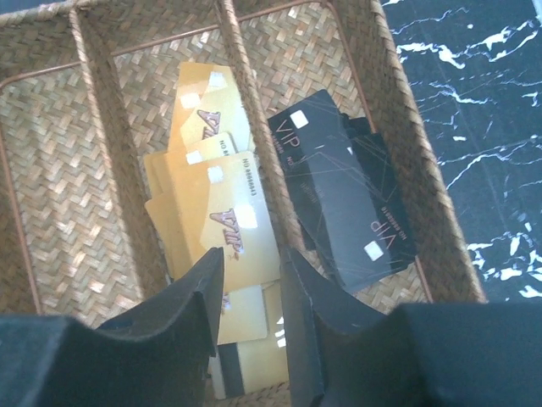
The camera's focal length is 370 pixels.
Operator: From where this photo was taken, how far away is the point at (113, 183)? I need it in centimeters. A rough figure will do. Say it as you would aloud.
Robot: Nineteen centimetres.
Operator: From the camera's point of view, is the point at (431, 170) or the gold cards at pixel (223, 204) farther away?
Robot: The gold cards at pixel (223, 204).
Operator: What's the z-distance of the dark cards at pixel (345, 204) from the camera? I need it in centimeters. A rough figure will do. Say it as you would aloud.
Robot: Twenty-four centimetres.
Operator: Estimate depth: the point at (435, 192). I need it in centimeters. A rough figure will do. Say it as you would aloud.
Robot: Twenty centimetres.
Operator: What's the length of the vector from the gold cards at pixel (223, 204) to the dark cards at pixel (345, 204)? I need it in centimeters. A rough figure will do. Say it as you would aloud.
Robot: Eight centimetres.
